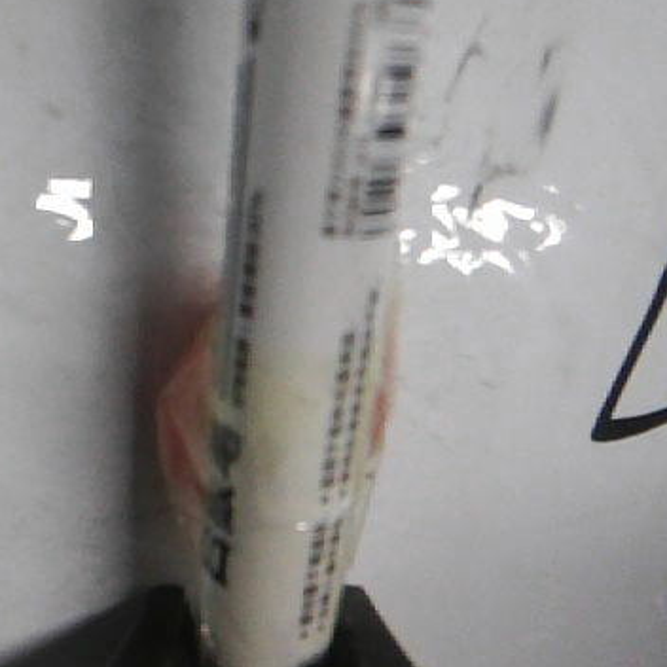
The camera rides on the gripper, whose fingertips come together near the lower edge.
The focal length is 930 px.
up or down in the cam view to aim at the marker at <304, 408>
Move up in the image.
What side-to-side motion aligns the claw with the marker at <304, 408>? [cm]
Best guess: 0.5cm right.
